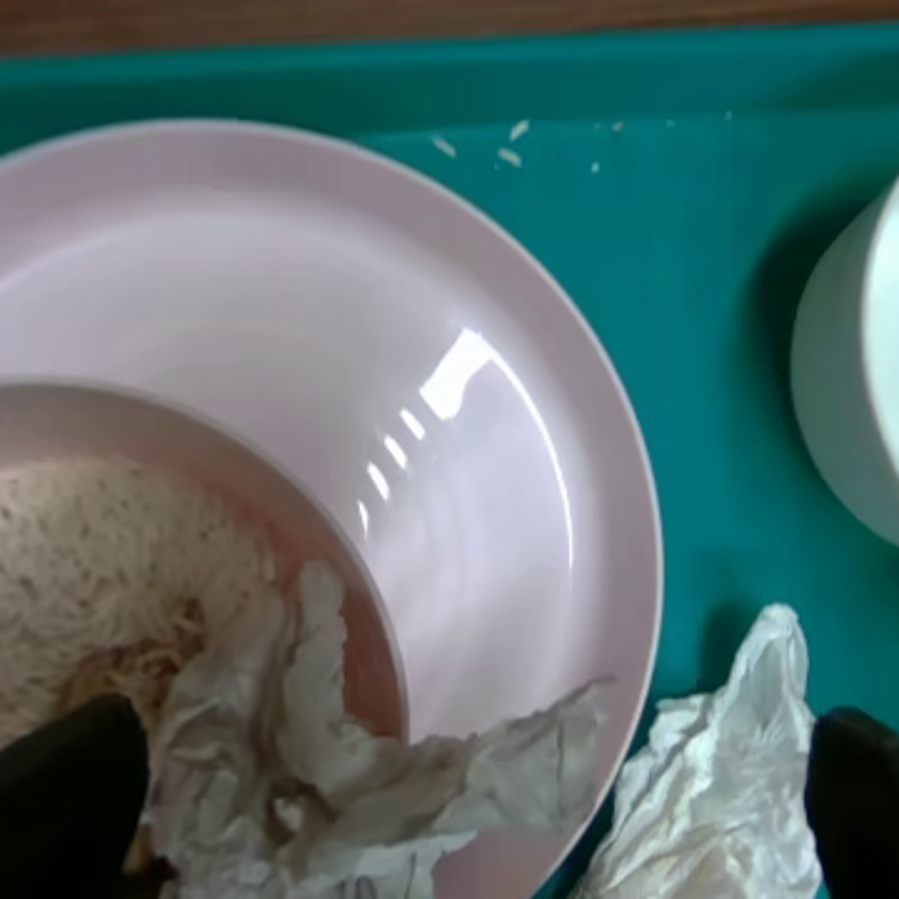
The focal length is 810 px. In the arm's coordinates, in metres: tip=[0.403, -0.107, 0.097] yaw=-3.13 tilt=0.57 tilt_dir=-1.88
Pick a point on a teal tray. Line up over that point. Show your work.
Teal tray: at (772, 116)
Going straight down, the gripper lands at: (416, 664)
Offset right in the image: about 0.100 m
Offset up in the image: about 0.136 m
Image right, in the arm's axes = (cos(yaw), sin(yaw)) = (cos(-3.13), sin(-3.13)) = (-1.000, -0.012)
Image up, in the arm's axes = (-sin(yaw), cos(yaw)) = (0.012, -1.000)
Move = offset right * image right + offset up * image up = 0.100 * (-1.000, -0.012) + 0.136 * (0.012, -1.000) = (-0.098, -0.137) m
Goal = tip + move = (0.403, -0.107) + (-0.098, -0.137) = (0.305, -0.244) m
Length of the move = sqrt((-0.098)^2 + (-0.137)^2) = 0.168 m
Lined up before moving (within 0.02 m)? 0.168 >= 0.02, so no
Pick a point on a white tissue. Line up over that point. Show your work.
White tissue: at (712, 837)
Going straight down, the gripper lands at: (416, 664)
Offset right in the image: about 0.072 m
Offset up in the image: about -0.046 m
Image right, in the arm's axes = (cos(yaw), sin(yaw)) = (cos(-3.13), sin(-3.13)) = (-1.000, -0.012)
Image up, in the arm's axes = (-sin(yaw), cos(yaw)) = (0.012, -1.000)
Move = offset right * image right + offset up * image up = 0.072 * (-1.000, -0.012) + (-0.046) * (0.012, -1.000) = (-0.073, 0.045) m
Goal = tip + move = (0.403, -0.107) + (-0.073, 0.045) = (0.330, -0.062) m
Length of the move = sqrt((-0.073)^2 + 0.045^2) = 0.086 m
Lined up before moving (within 0.02 m)? 0.086 >= 0.02, so no
